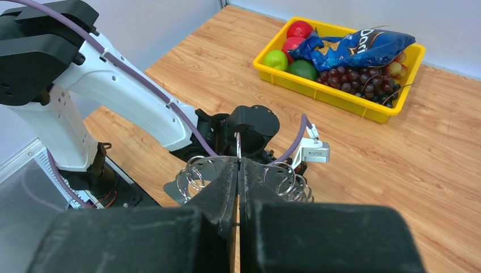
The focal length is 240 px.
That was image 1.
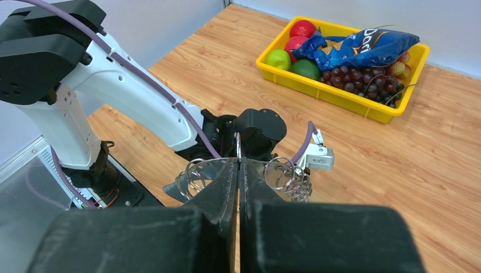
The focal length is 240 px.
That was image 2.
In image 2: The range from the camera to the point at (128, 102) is 29.5 centimeters.
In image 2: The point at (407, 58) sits 58.1 centimeters from the camera.
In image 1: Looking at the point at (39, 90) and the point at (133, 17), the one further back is the point at (133, 17).
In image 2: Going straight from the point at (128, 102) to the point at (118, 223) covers 29.1 centimeters.
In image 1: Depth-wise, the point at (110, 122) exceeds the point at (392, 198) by 22.1 centimeters.
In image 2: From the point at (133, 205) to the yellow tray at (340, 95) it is 53.1 centimeters.
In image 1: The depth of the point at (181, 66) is 79.1 centimeters.
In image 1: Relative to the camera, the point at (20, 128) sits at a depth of 65.1 centimeters.
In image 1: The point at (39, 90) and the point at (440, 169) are 68.2 centimeters apart.
